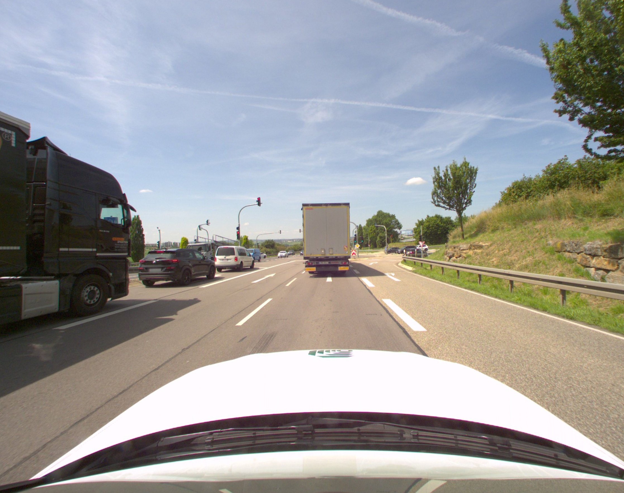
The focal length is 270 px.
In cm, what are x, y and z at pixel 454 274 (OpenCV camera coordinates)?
(793, 153, 1466)

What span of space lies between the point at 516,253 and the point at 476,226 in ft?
27.9

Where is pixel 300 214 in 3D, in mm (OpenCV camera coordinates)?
(-577, -1674, 14313)

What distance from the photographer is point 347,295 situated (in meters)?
8.76

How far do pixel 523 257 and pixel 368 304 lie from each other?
28.2ft

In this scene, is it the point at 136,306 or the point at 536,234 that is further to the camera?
the point at 536,234

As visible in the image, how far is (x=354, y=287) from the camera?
1055 centimetres

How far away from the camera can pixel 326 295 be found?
8.90 meters

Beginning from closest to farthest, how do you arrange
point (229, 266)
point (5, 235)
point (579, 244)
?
1. point (5, 235)
2. point (579, 244)
3. point (229, 266)

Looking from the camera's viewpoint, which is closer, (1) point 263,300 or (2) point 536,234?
(1) point 263,300

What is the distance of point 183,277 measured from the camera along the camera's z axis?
12125mm

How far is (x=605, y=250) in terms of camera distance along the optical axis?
721 centimetres

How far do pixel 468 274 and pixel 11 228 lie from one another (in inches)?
619

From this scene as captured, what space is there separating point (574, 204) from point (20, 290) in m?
18.0

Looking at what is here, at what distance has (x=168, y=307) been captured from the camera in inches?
308

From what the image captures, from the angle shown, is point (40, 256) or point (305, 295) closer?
point (40, 256)

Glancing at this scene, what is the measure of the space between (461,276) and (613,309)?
24.8 ft

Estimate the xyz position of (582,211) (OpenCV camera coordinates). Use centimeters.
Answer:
(1116, -142, 1056)

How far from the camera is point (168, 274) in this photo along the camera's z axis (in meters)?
11.6

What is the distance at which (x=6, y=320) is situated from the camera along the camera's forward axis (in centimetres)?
517

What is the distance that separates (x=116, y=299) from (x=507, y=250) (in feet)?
52.8

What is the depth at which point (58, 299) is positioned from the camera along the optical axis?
611 cm

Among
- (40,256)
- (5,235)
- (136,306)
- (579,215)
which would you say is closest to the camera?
(5,235)
